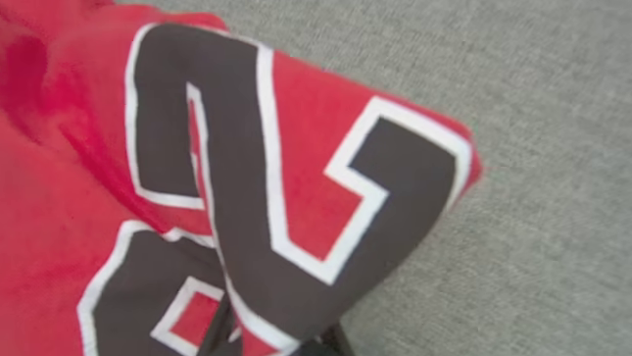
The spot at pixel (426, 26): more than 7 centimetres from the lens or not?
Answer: Yes.
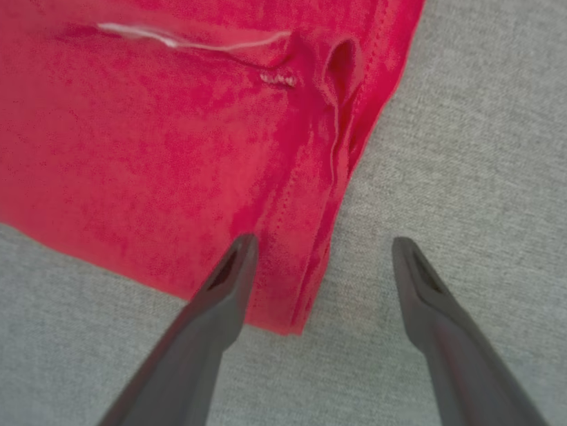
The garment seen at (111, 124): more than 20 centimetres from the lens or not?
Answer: No.
